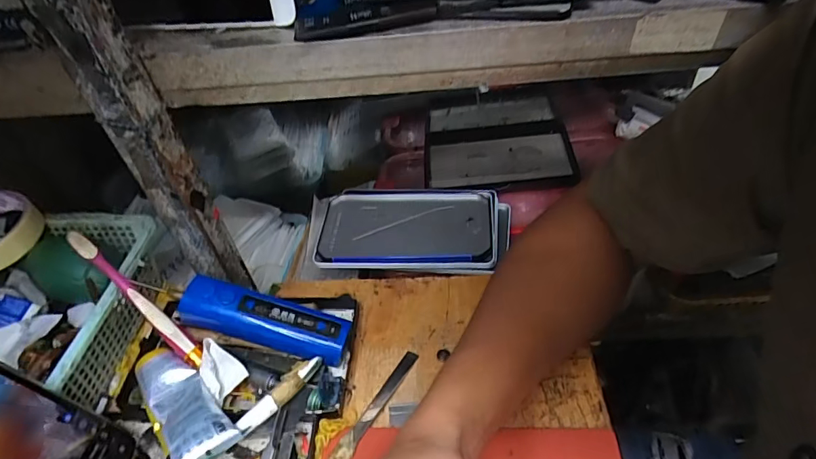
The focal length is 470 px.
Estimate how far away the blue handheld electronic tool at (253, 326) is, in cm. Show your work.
Edges: (181, 296), (347, 343)
True size across the view ≈ 13.7 cm
Apparent size = sqrt((347 - 181)^2 + (343 - 296)^2) = 173 px
Depth = focal length * true size / apparent size = 470 * 13.7 / 173 = 37.2 cm
